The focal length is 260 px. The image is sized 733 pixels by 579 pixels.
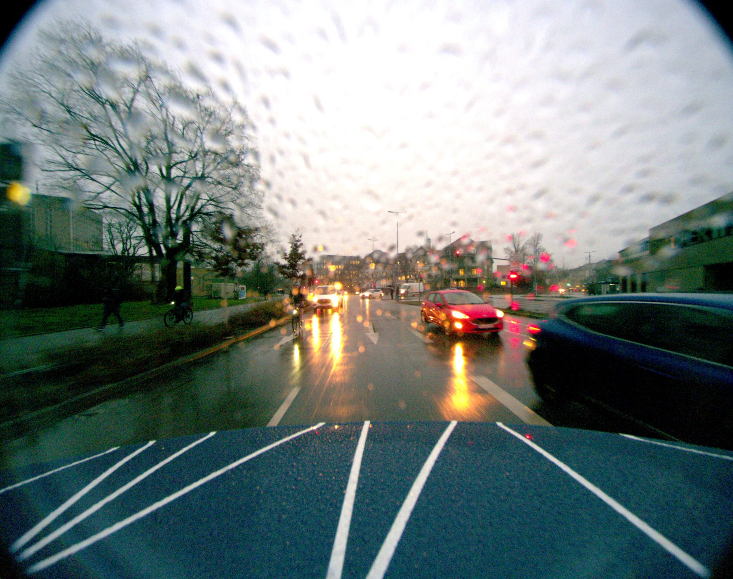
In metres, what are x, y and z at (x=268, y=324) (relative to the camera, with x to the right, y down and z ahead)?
(-4.85, 1.59, 12.58)

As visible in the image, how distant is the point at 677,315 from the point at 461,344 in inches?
222

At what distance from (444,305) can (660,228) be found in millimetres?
32325

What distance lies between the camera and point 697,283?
67.0 feet

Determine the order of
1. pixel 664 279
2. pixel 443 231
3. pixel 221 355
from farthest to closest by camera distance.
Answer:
pixel 664 279, pixel 221 355, pixel 443 231

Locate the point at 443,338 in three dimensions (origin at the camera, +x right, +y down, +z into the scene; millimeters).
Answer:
(2454, 1509, 8368)

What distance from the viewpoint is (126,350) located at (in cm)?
557

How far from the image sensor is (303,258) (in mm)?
21089

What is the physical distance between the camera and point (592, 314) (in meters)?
2.86

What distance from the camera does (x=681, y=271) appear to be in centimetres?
2245

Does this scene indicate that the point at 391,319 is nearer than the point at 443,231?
No

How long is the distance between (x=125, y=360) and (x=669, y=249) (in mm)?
38556

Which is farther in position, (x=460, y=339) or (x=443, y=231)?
(x=460, y=339)

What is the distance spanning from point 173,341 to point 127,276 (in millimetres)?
26929

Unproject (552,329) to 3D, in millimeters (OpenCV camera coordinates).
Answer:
(2395, 485, 3346)

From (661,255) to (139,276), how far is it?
5428cm

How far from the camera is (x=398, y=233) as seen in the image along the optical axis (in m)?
35.9

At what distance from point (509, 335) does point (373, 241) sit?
50.9 m

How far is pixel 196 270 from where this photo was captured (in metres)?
50.8

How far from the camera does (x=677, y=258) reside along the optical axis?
75.4 ft

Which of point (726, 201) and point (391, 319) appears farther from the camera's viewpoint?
point (726, 201)

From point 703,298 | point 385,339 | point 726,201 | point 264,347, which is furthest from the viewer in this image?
point 703,298

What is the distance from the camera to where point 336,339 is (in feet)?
29.1
